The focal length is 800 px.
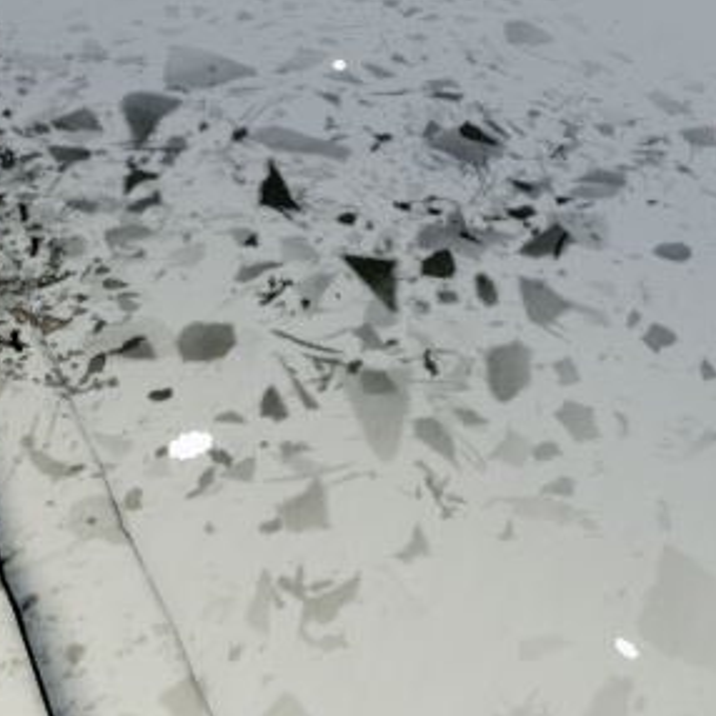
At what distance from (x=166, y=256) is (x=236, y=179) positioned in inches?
28.8

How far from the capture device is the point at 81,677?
9.45ft

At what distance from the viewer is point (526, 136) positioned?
514 centimetres

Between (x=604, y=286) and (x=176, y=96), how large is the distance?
307cm

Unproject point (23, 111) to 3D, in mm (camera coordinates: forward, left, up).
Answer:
(5207, 2016, 1553)

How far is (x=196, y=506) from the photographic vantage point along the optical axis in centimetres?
337

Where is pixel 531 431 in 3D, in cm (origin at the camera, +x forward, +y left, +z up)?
(357, -80, -32)

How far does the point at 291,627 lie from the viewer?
3036 mm

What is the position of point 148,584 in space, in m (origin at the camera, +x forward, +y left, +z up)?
(3.10, 0.71, -0.78)

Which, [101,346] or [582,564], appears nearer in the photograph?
[582,564]

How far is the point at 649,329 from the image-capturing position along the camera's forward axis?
396cm

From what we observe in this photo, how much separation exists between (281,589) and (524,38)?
478 centimetres

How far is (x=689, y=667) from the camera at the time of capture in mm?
2868

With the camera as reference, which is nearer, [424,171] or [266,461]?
[266,461]

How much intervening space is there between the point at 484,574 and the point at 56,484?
167cm

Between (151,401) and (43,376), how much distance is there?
46cm

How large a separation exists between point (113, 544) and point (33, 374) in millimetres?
942

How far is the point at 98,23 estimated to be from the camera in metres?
6.03

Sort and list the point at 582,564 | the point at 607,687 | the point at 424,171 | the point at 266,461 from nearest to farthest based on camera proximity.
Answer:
the point at 607,687 → the point at 582,564 → the point at 266,461 → the point at 424,171

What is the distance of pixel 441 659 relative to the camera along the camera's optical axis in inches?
115

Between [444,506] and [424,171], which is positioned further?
[424,171]

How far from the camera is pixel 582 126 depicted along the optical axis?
5.22 m

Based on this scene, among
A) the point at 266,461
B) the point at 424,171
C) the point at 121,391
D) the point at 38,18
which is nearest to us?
the point at 266,461
